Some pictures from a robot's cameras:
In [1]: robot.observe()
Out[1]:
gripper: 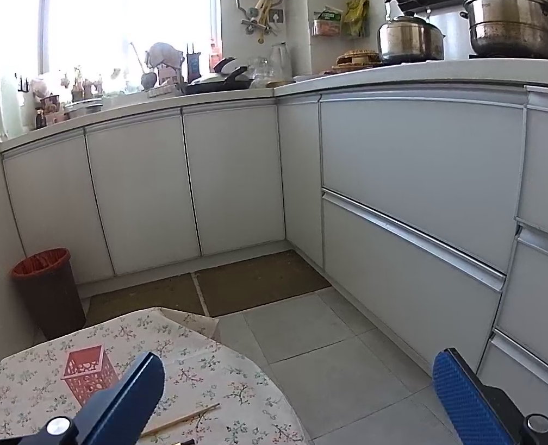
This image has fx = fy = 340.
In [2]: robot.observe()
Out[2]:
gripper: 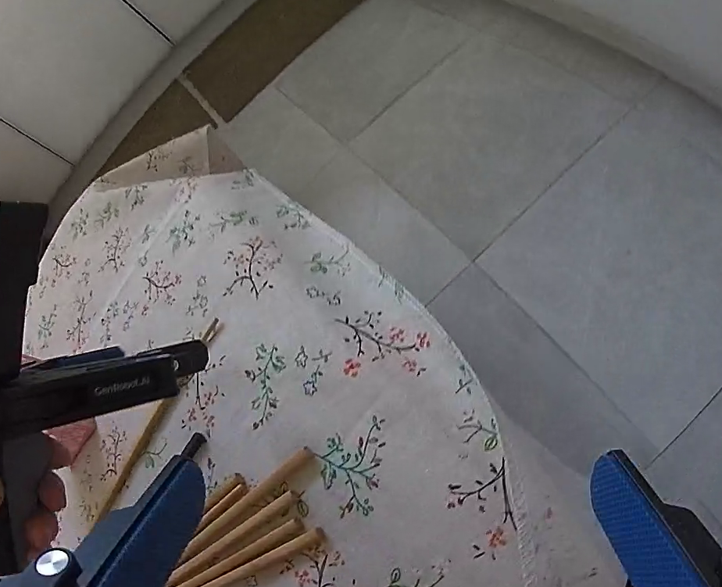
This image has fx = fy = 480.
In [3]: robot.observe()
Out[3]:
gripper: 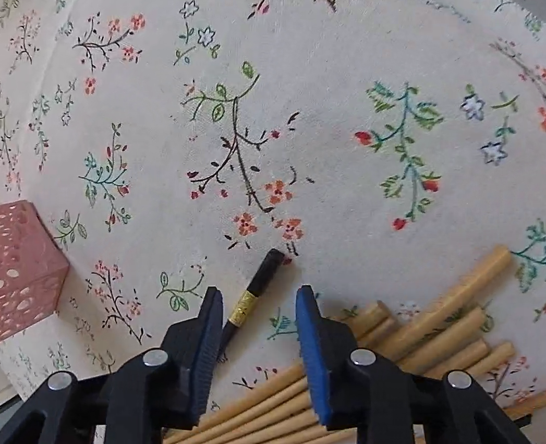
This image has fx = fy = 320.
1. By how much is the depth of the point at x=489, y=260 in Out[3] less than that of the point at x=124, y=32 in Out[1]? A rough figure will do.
149 cm.
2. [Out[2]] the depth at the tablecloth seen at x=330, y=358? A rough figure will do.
28 cm.
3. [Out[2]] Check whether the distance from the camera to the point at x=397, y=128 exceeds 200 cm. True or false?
False.
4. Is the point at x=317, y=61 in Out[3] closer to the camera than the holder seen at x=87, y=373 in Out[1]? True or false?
True.
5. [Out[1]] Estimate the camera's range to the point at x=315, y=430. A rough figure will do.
68 cm.
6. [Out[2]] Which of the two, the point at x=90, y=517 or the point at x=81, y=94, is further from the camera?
The point at x=81, y=94.
